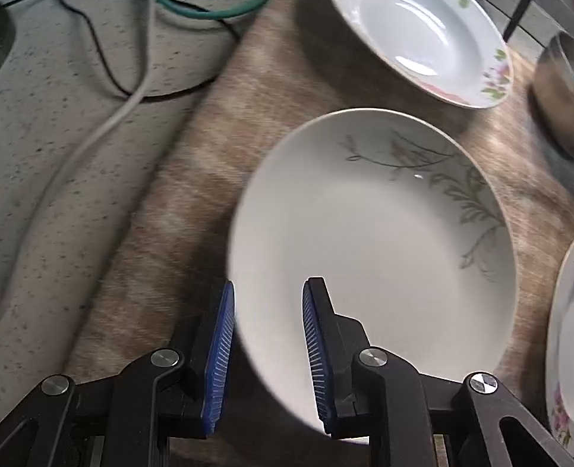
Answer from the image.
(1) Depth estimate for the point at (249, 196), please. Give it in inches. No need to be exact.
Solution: 6 inches.
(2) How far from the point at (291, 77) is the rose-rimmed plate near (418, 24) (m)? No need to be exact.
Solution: 0.15 meters.
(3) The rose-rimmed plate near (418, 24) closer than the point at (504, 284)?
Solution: No.
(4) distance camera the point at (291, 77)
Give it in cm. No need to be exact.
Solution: 22 centimeters.
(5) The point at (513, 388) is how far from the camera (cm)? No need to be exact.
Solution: 22 centimeters.
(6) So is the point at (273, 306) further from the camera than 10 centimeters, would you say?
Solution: Yes.
